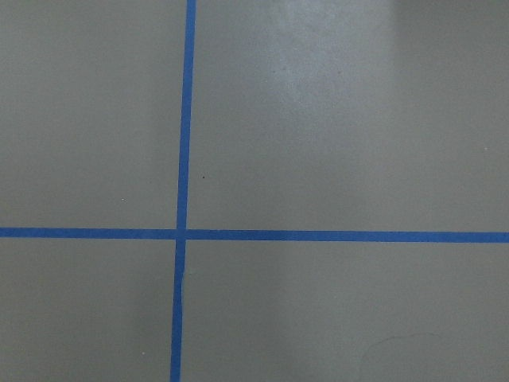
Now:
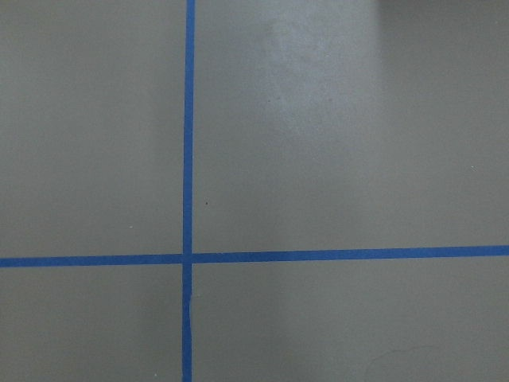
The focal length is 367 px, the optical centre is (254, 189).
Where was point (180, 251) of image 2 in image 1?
[174, 227]
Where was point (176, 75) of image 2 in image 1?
[175, 40]
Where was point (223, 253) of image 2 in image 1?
[218, 230]
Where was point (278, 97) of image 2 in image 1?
[283, 67]
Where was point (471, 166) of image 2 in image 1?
[484, 149]
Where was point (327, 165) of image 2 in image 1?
[332, 142]
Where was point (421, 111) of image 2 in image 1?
[434, 88]
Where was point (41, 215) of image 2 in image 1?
[29, 183]
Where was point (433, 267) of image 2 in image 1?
[438, 253]
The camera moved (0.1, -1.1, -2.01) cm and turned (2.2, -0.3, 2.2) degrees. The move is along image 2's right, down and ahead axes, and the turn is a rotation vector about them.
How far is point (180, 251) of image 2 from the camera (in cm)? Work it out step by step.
In image 1: (174, 227)
Lens distortion: small
With the camera's turn undone = (174, 227) rotated by (-2.2, 0.3, -2.2) degrees = (177, 244)
Parallax in y = 244 - 251 = -7 px, too small to triangulate
Depth: about 38.8 cm
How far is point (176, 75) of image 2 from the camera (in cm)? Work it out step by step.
In image 1: (175, 40)
Lens distortion: small
With the camera's turn undone = (175, 40) rotated by (-2.2, 0.3, -2.2) degrees = (173, 59)
Parallax in y = 59 - 75 = -16 px
Pixels from centre = 59 - 189 = -130 px
Depth = (focal length * move down - pixels from centre * move ahead) / parallax = (367 * (-1.1) - (-130) * (-2.01)) / (-16) = (-403.7 - 261.3) / (-16) = -665 / (-16) = 41.6 cm
